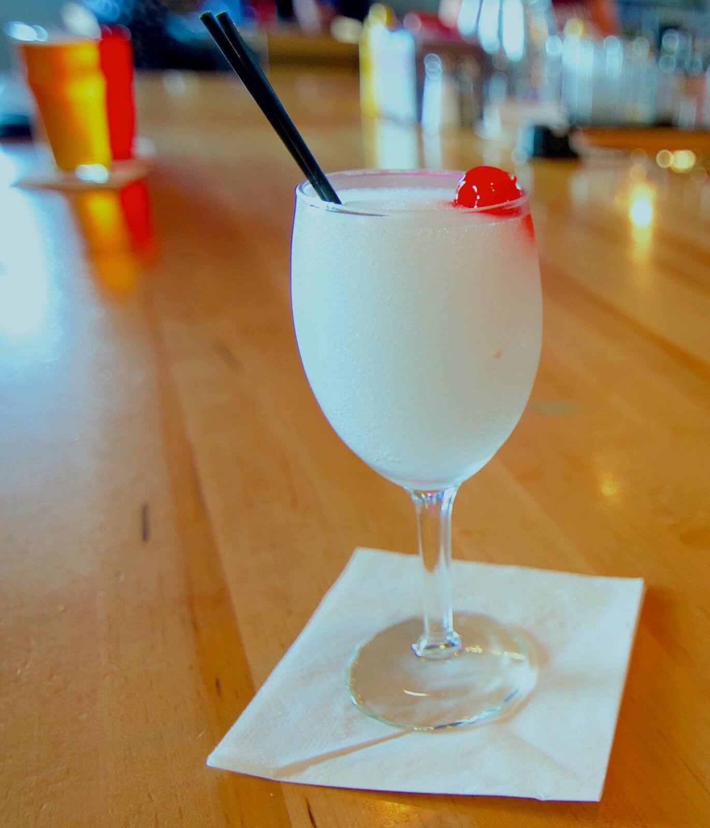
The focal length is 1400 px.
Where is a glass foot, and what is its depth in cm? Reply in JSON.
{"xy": [440, 681], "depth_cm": 48.7}
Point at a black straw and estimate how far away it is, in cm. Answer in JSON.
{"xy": [266, 99], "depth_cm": 45.4}
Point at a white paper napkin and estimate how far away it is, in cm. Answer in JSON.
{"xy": [452, 757], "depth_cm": 44.3}
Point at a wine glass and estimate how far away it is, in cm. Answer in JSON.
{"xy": [420, 401], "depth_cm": 44.7}
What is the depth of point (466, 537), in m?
0.56
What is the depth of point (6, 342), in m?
0.77
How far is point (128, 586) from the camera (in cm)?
52.2
